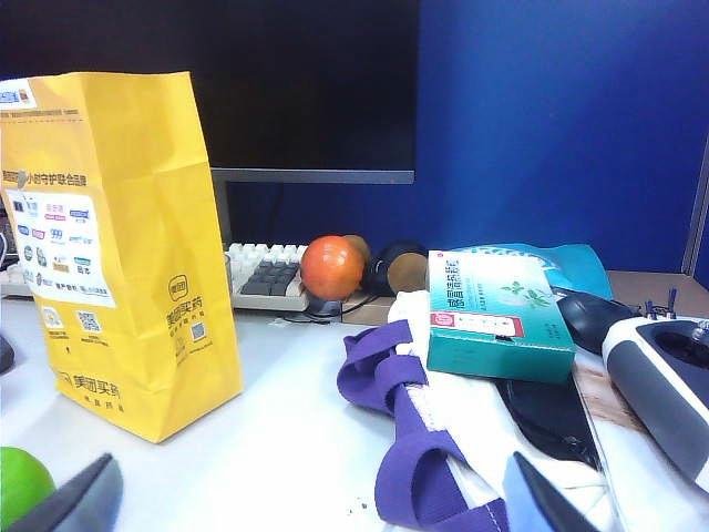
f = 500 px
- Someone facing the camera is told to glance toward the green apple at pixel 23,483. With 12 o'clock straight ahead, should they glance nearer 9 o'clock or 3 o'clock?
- 3 o'clock
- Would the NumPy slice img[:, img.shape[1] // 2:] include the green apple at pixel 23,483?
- no
